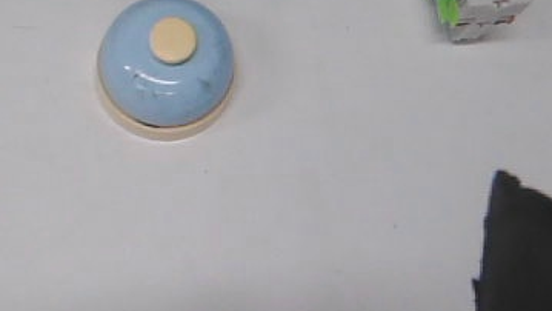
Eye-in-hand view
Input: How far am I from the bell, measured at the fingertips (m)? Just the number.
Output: 0.186
